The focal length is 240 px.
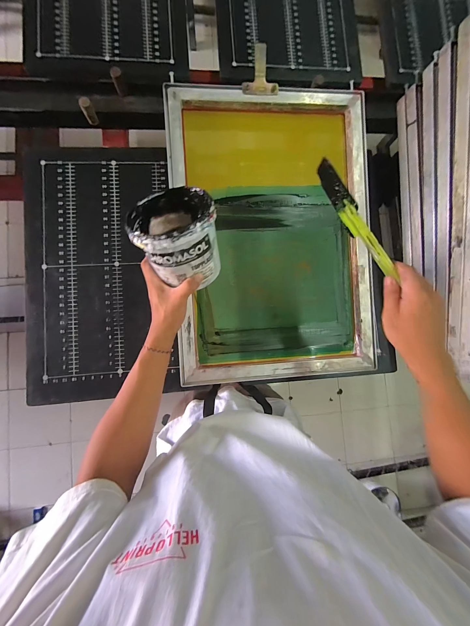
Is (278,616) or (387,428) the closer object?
(278,616)

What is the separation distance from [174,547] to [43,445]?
1470 mm

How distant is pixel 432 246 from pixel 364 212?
0.163m

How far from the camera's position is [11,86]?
1.767 feet

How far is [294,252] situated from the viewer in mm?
612

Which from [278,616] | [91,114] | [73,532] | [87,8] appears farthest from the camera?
[87,8]

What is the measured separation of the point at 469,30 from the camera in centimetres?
43.9

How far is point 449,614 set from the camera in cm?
18.3

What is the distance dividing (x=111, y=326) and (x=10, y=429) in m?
1.238

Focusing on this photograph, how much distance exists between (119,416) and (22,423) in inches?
53.35

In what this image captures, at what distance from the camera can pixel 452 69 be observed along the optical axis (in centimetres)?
47.1

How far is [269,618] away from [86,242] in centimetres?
66.1

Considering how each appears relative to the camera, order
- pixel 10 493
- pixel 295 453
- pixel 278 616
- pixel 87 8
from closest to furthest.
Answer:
pixel 278 616, pixel 295 453, pixel 87 8, pixel 10 493

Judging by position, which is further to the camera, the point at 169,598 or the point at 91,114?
the point at 91,114

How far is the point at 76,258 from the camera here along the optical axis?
565mm

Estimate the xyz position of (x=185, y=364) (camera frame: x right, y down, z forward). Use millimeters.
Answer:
(-111, 116, 543)

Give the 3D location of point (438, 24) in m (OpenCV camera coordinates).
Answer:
(0.585, -0.828, 0.700)

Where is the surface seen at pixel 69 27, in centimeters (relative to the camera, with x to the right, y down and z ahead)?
(-40.2, -69.4, 59.3)

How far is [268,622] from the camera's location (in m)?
0.163

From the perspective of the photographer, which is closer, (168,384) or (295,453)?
(295,453)

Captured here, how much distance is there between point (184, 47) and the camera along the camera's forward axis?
63.7 centimetres

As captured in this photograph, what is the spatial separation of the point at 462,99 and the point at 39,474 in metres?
2.064

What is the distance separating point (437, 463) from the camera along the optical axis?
0.347 meters
